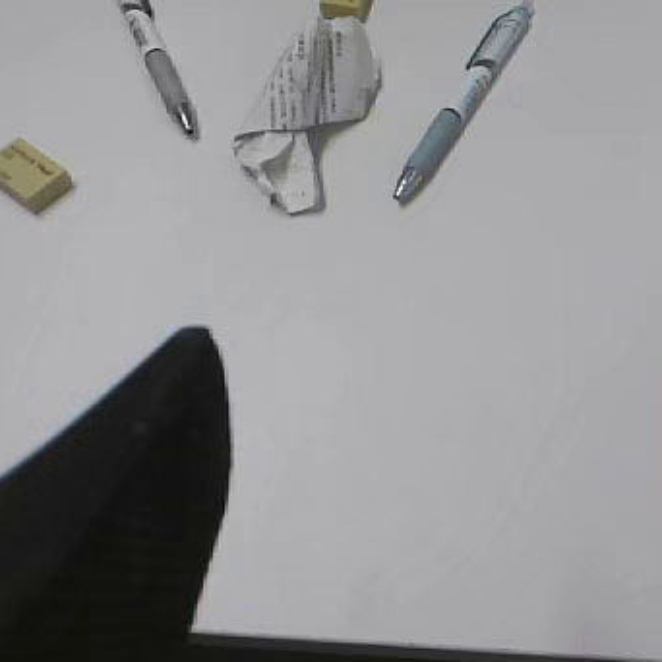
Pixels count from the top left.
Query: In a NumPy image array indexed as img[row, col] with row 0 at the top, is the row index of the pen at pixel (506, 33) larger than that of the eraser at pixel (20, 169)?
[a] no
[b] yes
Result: a
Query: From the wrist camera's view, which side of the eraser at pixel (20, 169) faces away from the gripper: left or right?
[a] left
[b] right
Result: a
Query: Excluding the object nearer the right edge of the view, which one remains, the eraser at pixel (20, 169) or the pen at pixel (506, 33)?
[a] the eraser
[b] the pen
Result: a
